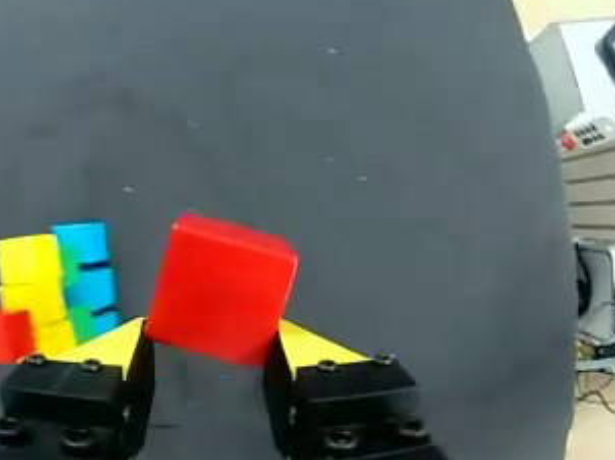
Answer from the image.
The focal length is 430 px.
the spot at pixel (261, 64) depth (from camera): 310 mm.
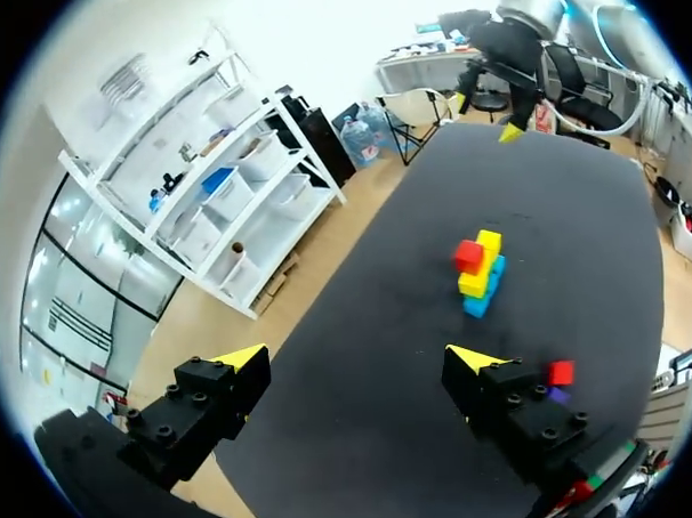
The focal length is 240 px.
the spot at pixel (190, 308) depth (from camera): 2076 mm.
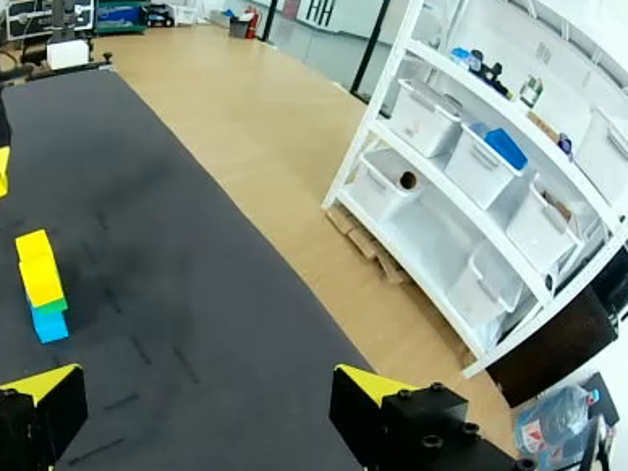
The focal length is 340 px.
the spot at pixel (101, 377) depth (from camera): 254 mm.
